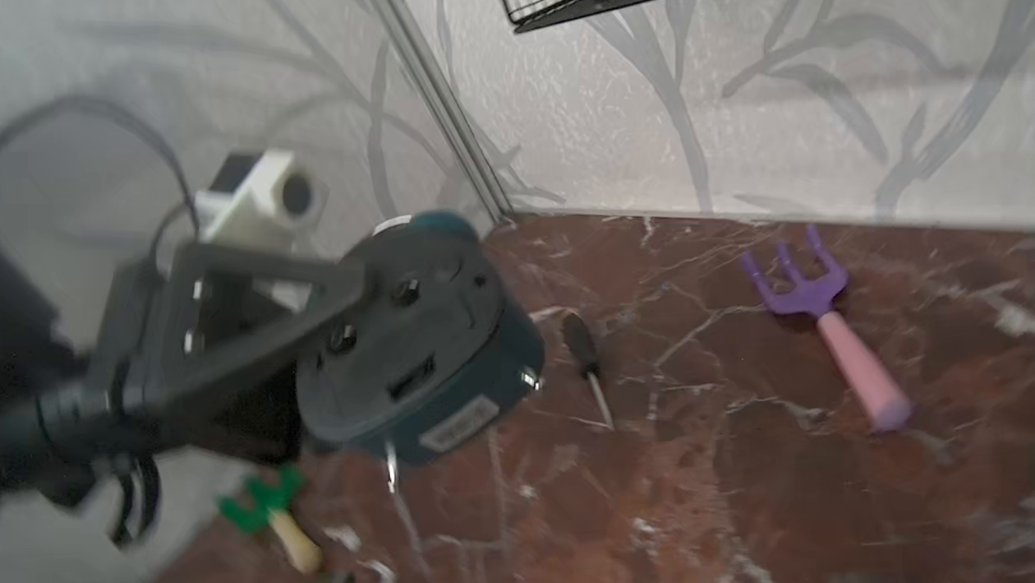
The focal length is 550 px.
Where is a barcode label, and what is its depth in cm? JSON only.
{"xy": [477, 414], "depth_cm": 22.0}
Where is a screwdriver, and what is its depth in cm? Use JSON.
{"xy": [576, 332], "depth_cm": 56.5}
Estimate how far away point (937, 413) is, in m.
0.379
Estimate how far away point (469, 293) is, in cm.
20.9
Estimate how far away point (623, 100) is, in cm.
67.6
